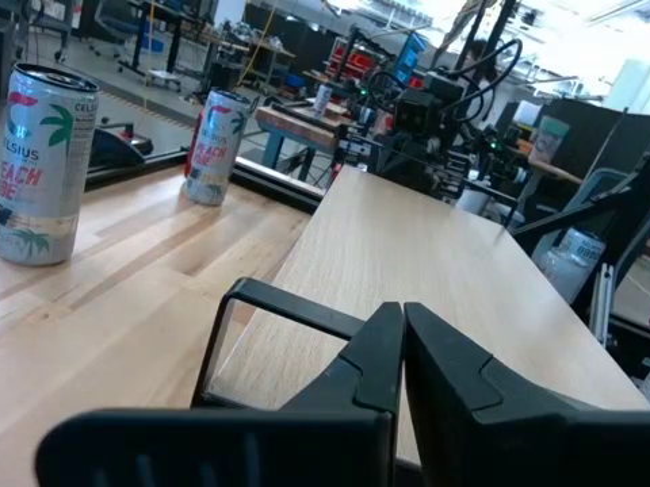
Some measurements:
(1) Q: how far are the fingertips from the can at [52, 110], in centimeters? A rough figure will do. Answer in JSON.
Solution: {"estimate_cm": 34}
